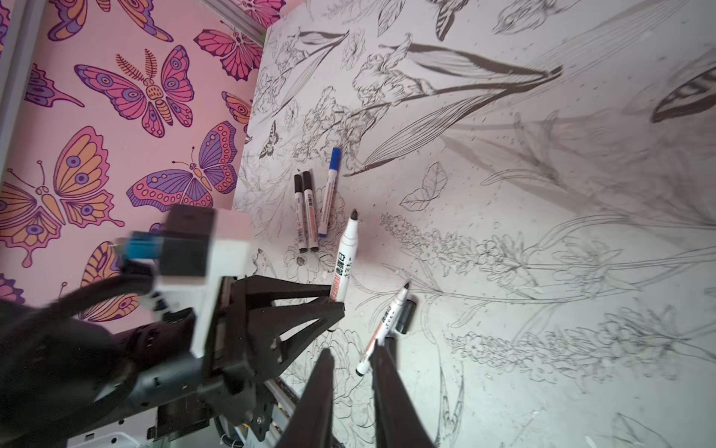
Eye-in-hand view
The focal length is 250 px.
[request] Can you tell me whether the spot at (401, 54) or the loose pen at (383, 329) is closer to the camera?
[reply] loose pen at (383, 329)
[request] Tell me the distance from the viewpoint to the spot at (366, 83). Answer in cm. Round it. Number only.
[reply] 40
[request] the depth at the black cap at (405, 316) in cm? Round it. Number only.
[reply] 28
